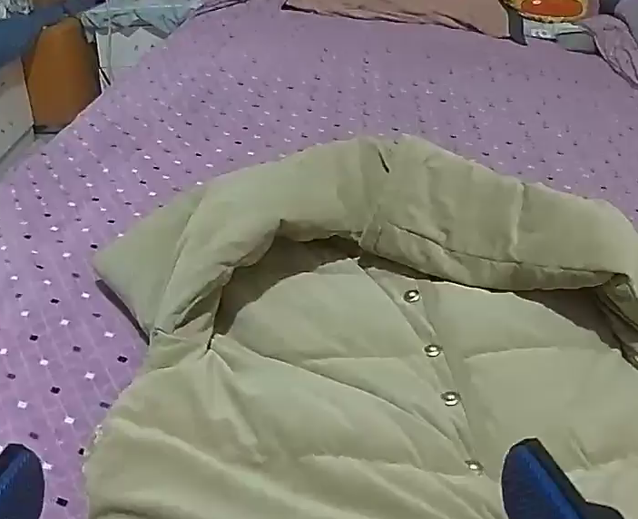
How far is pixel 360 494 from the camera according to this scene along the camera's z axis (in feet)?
1.140

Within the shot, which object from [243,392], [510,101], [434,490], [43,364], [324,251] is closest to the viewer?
[434,490]

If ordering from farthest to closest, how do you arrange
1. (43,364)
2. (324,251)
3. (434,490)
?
1. (324,251)
2. (43,364)
3. (434,490)

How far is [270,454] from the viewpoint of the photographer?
379 mm

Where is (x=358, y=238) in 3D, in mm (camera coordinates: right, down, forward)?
(41, -23, 590)

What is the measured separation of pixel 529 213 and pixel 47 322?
0.512 m

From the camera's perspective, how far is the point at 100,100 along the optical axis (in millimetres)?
1096

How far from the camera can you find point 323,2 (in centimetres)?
162.8

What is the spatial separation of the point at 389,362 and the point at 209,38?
1136 millimetres

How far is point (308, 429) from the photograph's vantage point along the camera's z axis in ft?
1.272

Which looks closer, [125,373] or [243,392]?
[243,392]

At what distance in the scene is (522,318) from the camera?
535mm

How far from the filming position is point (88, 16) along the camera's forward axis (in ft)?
5.983

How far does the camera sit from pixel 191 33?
4.600ft

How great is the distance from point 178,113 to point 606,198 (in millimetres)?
745

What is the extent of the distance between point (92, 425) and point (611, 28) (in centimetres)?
184.4

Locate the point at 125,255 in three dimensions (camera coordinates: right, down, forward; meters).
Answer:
(-0.200, -0.006, 0.561)

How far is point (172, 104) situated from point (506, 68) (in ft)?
2.743

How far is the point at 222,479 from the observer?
1.146ft

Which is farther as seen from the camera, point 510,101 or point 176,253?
point 510,101

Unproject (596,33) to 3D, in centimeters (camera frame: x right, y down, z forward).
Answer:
(90.8, -73.8, 156.4)

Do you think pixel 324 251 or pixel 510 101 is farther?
pixel 510 101

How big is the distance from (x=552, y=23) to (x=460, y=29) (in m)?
0.366
